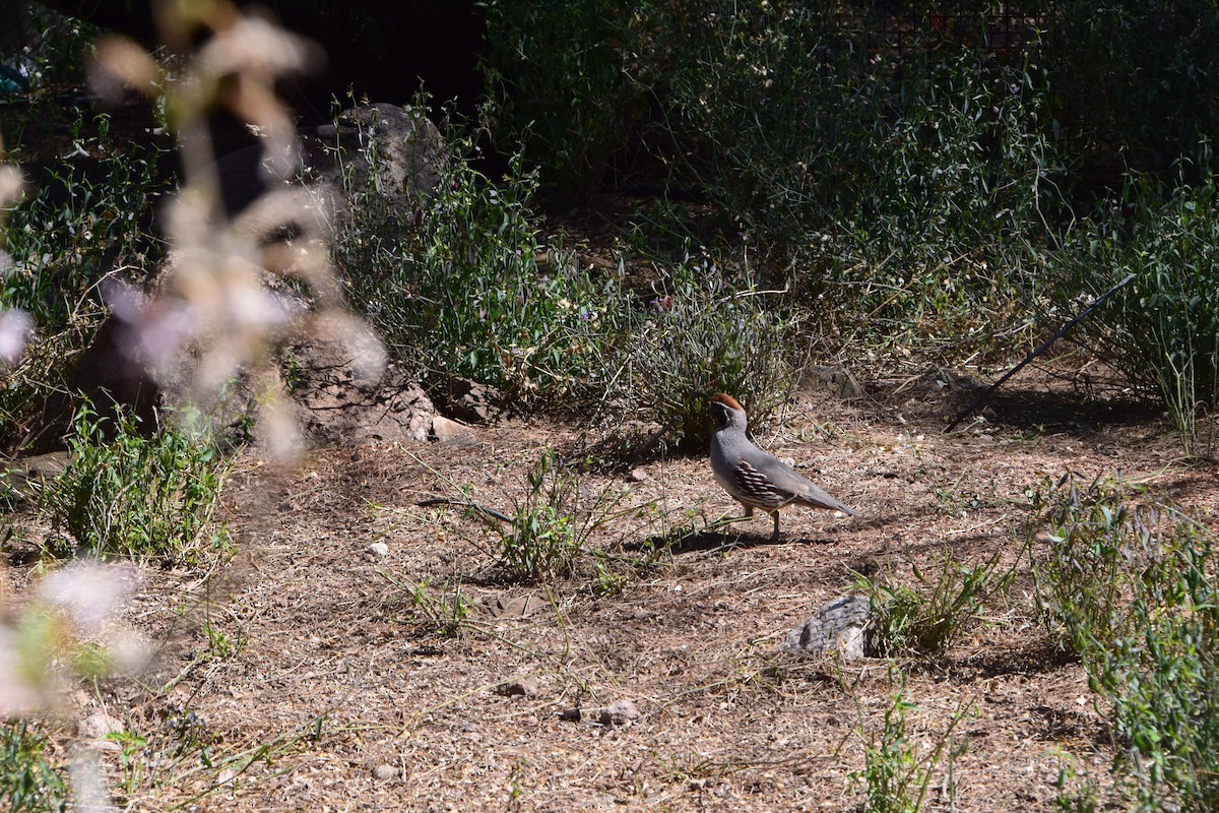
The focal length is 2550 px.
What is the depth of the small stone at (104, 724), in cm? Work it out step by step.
Endpoints: (79, 722), (124, 729)
True size ≈ 11.8 cm
Apparent size = √((124 - 79)² + (729 - 722)²) = 46 px
Depth = focal length × true size / apparent size = 2550 × 11.8 / 46 = 654.1 cm
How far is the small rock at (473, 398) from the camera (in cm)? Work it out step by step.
Endpoints: (451, 398), (503, 398)
True size ≈ 25.7 cm
Apparent size = 503 - 451 = 52 px
Depth = focal length × true size / apparent size = 2550 × 25.7 / 52 = 1260.3 cm
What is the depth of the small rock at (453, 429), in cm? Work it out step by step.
Endpoints: (431, 424), (476, 441)
True size ≈ 23.0 cm
Apparent size = √((476 - 431)² + (441 - 424)²) = 48 px
Depth = focal length × true size / apparent size = 2550 × 23.0 / 48 = 1221.9 cm
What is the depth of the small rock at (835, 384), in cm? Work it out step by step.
Endpoints: (800, 377), (863, 391)
True size ≈ 32.2 cm
Apparent size = √((863 - 800)² + (391 - 377)²) = 65 px
Depth = focal length × true size / apparent size = 2550 × 32.2 / 65 = 1263.2 cm
